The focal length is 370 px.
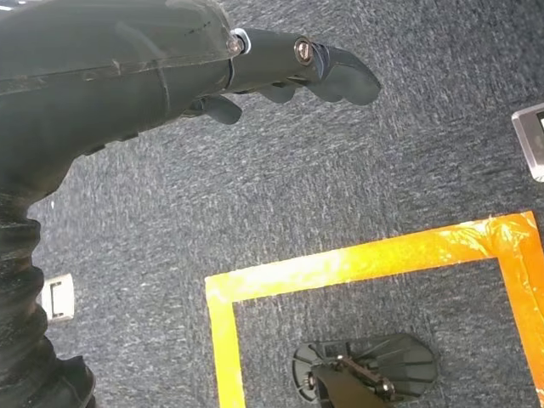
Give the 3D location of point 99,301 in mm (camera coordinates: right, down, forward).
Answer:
(-437, 248, 940)

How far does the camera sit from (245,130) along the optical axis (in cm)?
80.0

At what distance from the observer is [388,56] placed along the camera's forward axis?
68.0 cm

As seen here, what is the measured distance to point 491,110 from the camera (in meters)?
0.593

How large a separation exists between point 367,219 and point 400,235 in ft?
0.206

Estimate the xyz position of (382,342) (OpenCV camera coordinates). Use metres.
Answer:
(0.186, 0.231, 0.608)

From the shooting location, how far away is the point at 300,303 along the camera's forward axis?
2.265 feet

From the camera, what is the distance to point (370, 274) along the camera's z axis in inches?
25.15

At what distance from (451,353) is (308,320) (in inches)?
9.52

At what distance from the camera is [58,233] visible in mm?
1046

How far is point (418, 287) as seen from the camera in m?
0.603

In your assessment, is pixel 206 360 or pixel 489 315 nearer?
pixel 489 315

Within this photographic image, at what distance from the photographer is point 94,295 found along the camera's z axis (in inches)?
37.41

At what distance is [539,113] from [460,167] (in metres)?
0.140

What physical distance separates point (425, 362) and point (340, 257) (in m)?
0.215

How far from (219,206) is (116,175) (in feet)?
1.129

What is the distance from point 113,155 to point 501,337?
0.947 meters

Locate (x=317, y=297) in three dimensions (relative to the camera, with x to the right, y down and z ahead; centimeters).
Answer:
(8.4, 17.3, 67.7)

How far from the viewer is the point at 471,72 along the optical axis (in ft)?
2.016

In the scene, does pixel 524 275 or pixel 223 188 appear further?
pixel 223 188

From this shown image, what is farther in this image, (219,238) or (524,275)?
(219,238)
